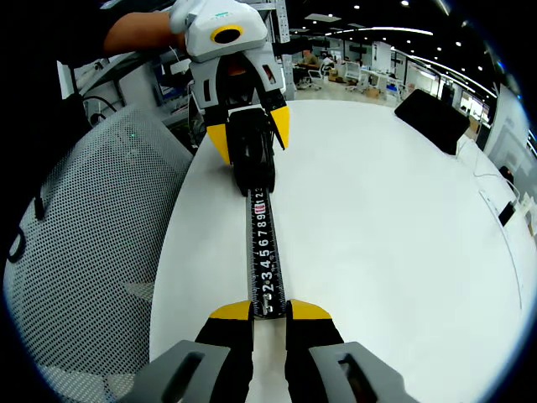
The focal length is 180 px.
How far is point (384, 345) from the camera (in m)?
0.089
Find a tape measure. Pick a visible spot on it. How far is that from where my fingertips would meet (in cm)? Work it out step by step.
Where the fingertips would meet: at (275, 293), depth ~ 12.5 cm
Tape measure: at (265, 272), depth ~ 13.3 cm
Ahead = object depth - fingertip depth = 13.3 - 12.5 = 0.8 cm
Right of the fingertips ~ -0.8 cm
Down from the fingertips ~ -1.5 cm
Distance = sqrt(ahead**2 + right**2 + down**2) = sqrt(0.8**2 + (-0.8)**2 + (-1.5)**2) = 1.9 cm
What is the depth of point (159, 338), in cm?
10.7
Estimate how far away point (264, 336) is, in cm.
11.1
